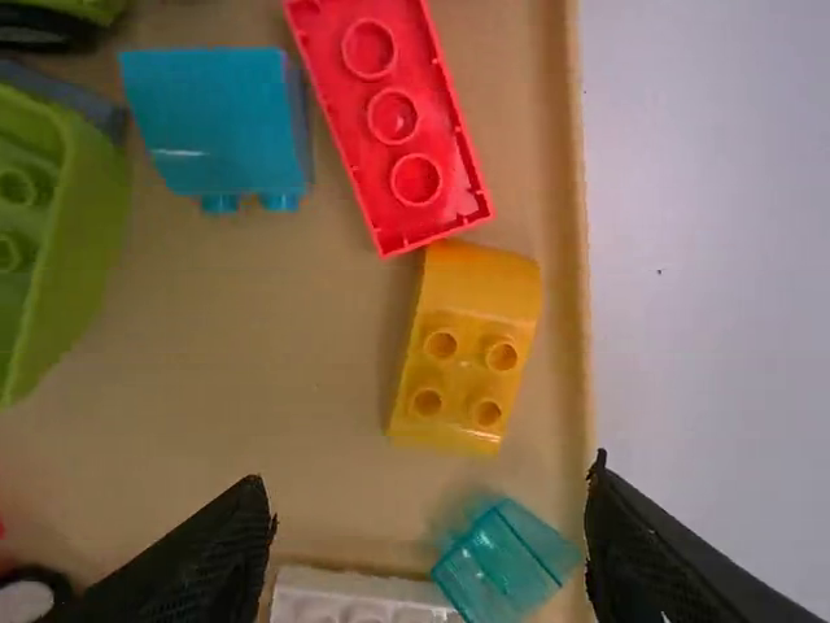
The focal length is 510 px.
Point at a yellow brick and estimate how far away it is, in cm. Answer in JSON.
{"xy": [462, 351], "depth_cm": 13.2}
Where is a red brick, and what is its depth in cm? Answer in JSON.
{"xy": [388, 117], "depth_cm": 12.2}
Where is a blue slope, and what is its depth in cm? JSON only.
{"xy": [214, 117], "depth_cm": 10.5}
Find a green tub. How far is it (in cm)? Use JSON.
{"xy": [71, 260], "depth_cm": 10.8}
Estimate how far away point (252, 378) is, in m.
0.153
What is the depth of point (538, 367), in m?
0.155
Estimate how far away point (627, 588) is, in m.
0.080
